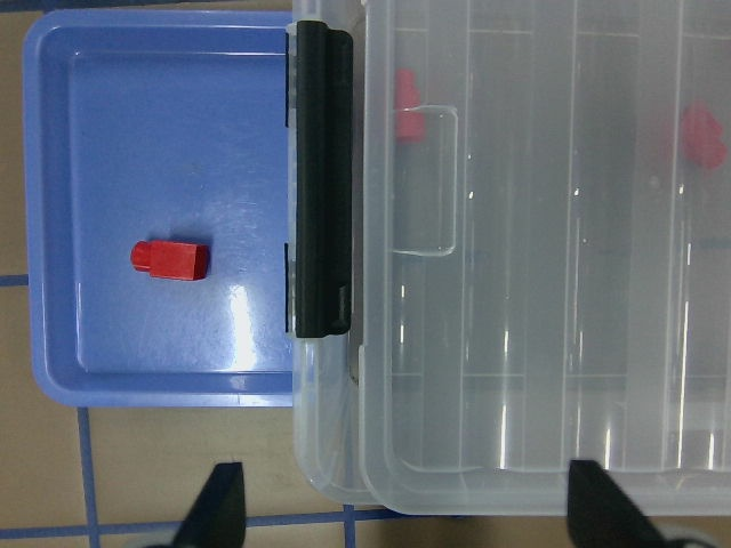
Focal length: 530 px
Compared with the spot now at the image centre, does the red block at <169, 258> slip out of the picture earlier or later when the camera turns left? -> later
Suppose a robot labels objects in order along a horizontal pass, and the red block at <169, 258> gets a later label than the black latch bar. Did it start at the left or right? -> right
